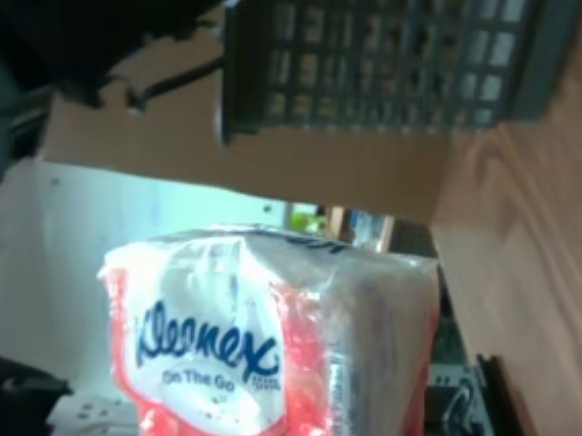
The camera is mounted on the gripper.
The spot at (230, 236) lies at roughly 0.12m from the camera.
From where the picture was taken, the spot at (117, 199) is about 3.26m away.
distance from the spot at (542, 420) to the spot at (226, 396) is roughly 0.44m
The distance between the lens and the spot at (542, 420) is 0.48m.
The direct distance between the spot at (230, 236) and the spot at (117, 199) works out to 3.25m.
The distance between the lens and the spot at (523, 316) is 0.55m.
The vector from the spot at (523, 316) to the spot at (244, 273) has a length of 0.50m.
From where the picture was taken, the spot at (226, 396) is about 0.11m away.
